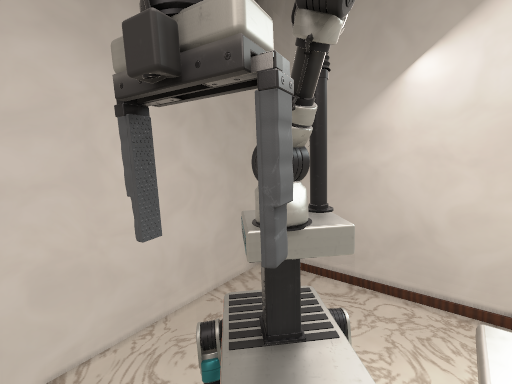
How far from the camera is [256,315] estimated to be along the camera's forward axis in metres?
0.830

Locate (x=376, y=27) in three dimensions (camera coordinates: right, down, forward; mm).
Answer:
(936, -1277, 1960)

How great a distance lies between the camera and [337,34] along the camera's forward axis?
46.6cm

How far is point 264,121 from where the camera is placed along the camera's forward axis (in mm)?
160

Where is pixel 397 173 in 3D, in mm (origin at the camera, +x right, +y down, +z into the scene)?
(1122, -147, 2001)

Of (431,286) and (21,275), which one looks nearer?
(21,275)

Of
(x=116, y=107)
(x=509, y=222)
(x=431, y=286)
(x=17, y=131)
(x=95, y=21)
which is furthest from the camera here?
(x=431, y=286)

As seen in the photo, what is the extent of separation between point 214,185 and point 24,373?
1626 millimetres

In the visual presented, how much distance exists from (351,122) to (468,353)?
175.0 cm

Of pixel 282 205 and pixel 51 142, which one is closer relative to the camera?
pixel 282 205

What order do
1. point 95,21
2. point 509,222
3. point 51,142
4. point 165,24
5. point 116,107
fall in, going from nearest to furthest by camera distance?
point 165,24 < point 116,107 < point 51,142 < point 95,21 < point 509,222

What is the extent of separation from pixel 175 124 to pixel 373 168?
1.640m

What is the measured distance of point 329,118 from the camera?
2286 mm

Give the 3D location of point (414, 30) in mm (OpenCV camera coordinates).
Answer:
(1139, -1160, 1813)

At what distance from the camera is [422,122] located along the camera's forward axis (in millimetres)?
1855

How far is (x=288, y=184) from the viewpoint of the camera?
17.4cm

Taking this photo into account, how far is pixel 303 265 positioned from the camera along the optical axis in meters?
2.631

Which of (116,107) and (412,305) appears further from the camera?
(412,305)

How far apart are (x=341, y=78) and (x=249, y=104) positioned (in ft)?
2.971

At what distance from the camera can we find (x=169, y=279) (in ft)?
6.477

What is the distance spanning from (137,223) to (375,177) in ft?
7.143

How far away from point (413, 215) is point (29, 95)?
256.7cm

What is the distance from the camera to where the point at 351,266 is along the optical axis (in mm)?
2339
